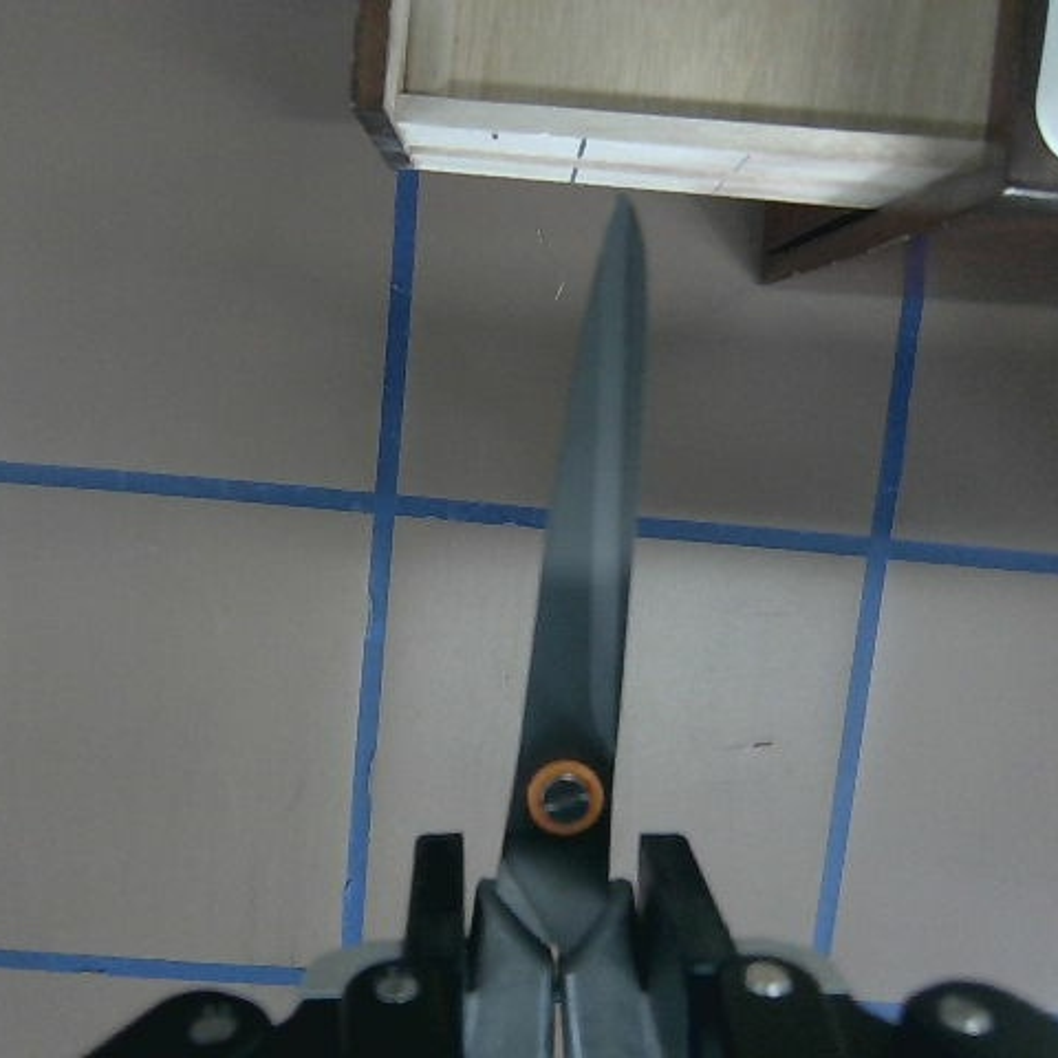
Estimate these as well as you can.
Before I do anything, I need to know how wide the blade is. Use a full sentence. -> For the blade, the width is 0.5 inches.
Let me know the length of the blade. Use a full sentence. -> The object referred to as the blade is roughly 3.7 inches long.
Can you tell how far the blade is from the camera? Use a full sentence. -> From where the picture was taken, the blade is about 5.6 inches away.
